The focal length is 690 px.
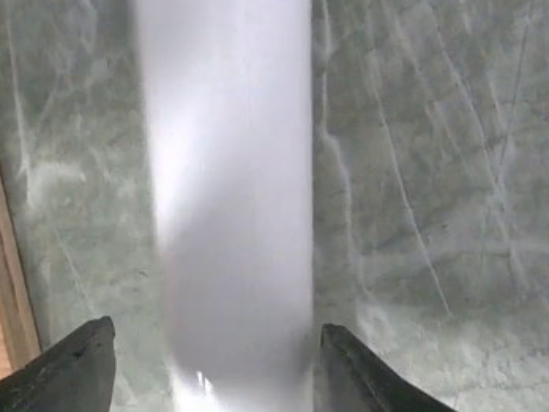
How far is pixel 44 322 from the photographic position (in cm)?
20.5

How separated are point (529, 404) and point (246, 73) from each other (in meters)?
0.10

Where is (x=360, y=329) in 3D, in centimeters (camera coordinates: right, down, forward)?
(2.0, 3.0, 16.5)

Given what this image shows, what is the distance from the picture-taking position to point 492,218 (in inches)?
5.81

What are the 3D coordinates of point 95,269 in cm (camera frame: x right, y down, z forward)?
(-5.2, 1.8, 19.4)

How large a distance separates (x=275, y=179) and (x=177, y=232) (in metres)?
0.02

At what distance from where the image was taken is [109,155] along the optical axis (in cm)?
18.5

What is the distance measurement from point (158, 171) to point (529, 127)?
7.5 cm

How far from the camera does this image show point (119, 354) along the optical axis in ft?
0.65

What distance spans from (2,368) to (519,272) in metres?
0.15

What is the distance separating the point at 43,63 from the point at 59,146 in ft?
0.07

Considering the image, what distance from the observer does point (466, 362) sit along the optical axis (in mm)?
155

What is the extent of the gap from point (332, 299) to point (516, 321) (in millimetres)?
42

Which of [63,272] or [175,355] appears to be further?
[63,272]

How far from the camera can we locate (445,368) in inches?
6.21

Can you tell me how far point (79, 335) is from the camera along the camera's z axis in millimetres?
126

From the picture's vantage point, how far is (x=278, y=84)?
132 millimetres

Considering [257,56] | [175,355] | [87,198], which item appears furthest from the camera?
[87,198]

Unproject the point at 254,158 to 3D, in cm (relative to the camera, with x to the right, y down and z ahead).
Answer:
(-0.4, -0.9, 13.4)

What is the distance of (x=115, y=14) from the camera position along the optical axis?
176mm

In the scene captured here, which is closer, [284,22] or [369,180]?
[284,22]

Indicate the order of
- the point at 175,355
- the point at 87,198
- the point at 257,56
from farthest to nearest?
1. the point at 87,198
2. the point at 175,355
3. the point at 257,56

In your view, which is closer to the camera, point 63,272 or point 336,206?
point 336,206
